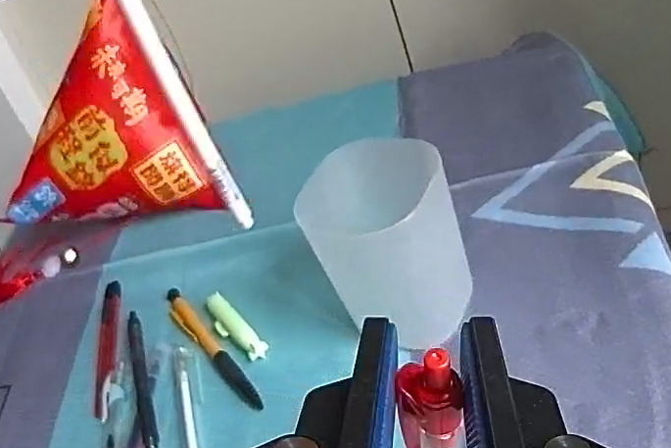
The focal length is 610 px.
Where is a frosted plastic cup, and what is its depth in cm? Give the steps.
Position in the image: (374, 210)
Edges: (356, 141), (409, 347)
Span in the image = sqrt((409 - 356)^2 + (347 - 141)^2) = 213 px
True span ≈ 11.3 cm
Depth = focal length * true span / span in the image = 610 * 11.3 / 213 = 32.4 cm
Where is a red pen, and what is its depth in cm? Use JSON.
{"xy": [114, 289], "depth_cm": 40.6}
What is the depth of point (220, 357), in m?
0.34
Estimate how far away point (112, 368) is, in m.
0.35
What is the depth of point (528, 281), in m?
0.34
